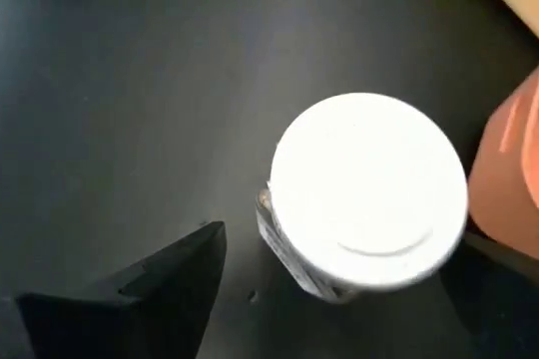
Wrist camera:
[request] How broad is the white cap? Reply in plain English.
[reply] Best guess: 4.8 cm.
[request] Say the depth of the white cap. Reply in plain English.
[reply] Approximately 7.8 cm.
